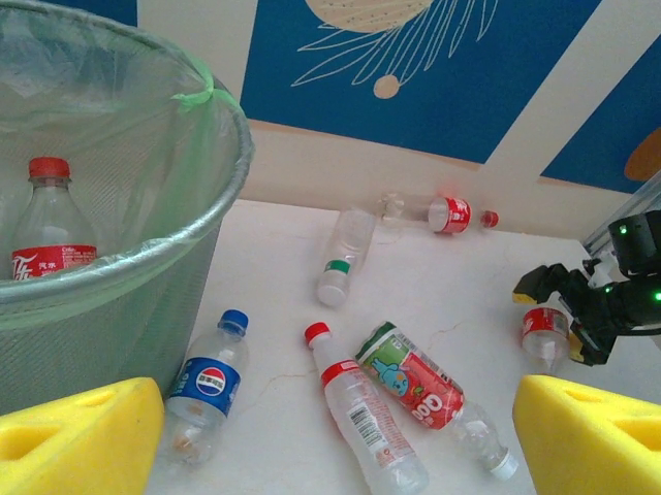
Prompt: If this shot were printed on clear film and looked at from the front, would the blue-labelled bottle at (198, 404) appear on the right or left of the red cap at (42, 165)?
Response: right

Prompt: If a line-scan sensor read this frame column by column starting from the left edge, which would it capture first, the red cap at (42, 165) or the blue-labelled bottle at (198, 404)?
Response: the red cap

